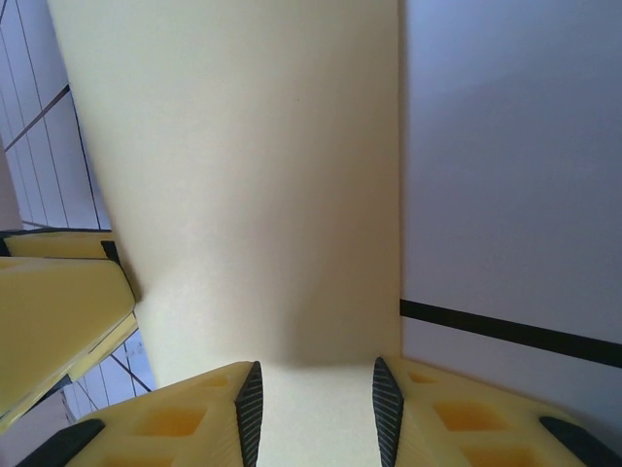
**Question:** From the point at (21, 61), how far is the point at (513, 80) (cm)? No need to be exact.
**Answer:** 41

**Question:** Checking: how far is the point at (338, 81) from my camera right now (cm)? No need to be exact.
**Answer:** 8

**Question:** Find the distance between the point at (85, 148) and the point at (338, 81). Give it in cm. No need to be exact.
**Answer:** 22

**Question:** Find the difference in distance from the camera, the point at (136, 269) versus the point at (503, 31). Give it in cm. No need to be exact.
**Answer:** 7

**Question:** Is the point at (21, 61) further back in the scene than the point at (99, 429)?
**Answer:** Yep.

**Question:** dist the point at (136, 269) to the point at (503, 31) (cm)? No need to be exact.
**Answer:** 13

